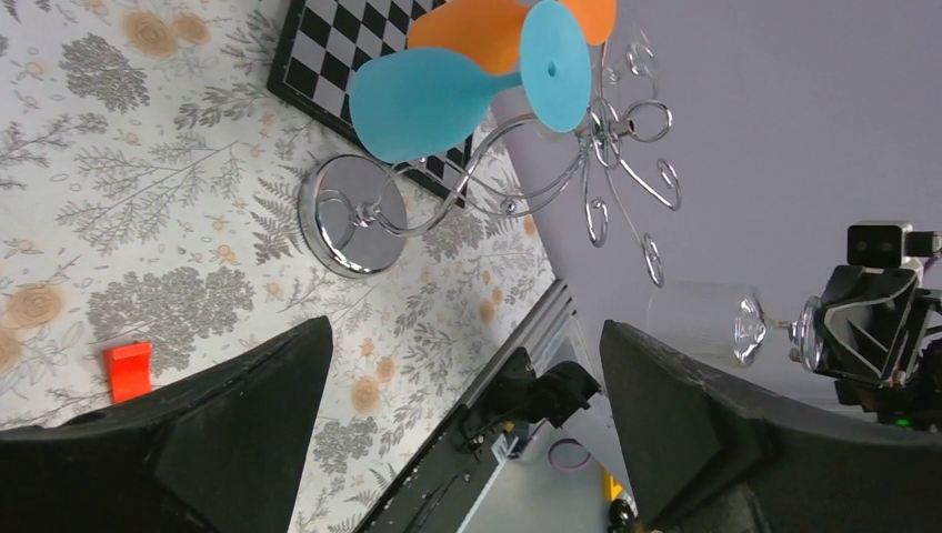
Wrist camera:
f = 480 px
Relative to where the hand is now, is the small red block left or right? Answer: Left
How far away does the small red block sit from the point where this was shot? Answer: 36 centimeters
